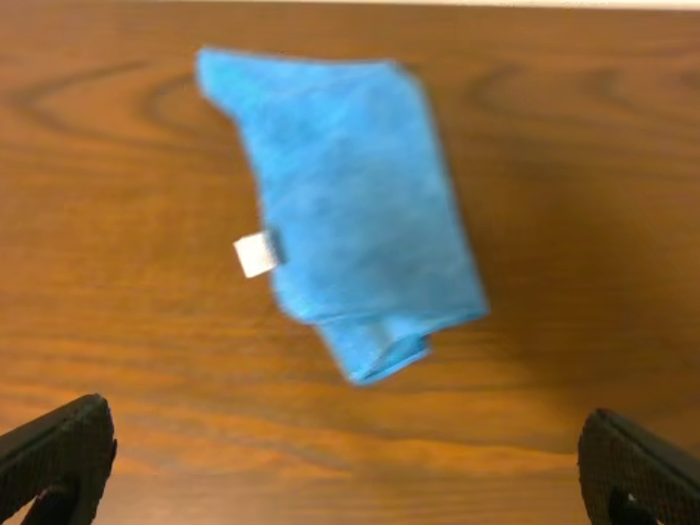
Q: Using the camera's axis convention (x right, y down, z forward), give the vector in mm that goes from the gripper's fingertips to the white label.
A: -58, -47, 216
